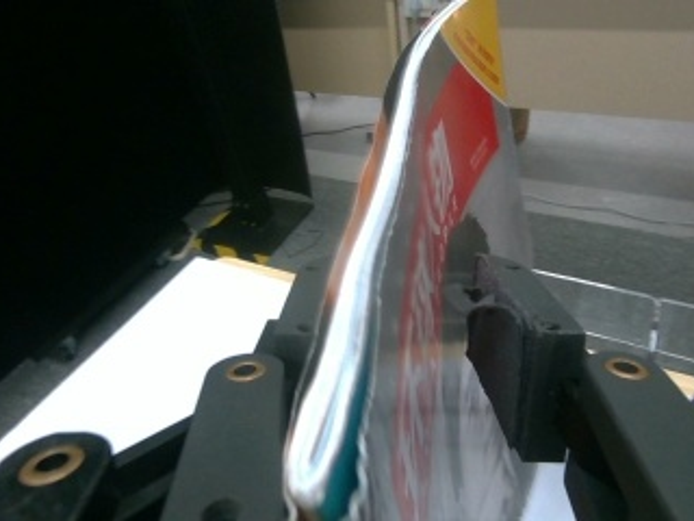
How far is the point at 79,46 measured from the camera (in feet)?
3.70

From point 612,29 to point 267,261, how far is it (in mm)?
1177

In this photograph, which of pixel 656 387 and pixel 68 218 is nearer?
pixel 656 387

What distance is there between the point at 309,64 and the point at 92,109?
76.0 cm

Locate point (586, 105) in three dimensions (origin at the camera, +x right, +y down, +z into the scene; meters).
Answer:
(0.701, -0.453, 1.343)

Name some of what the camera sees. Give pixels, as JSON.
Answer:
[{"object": "clear stand", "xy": [656, 320]}, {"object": "thin glossy book", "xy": [426, 218]}]

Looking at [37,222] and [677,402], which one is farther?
[37,222]

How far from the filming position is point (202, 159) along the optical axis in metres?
1.61

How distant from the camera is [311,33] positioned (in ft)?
5.22

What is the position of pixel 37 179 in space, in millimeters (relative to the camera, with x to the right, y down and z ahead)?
(-720, -190, 1124)

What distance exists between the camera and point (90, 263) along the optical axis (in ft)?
4.32

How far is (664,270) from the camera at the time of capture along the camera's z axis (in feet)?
4.24

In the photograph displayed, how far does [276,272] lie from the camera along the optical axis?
1.653 feet

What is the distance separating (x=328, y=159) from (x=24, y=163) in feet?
3.81

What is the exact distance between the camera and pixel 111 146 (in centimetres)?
128.3

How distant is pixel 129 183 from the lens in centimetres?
136.5

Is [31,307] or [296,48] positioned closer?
[31,307]

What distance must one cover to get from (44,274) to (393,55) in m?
1.18
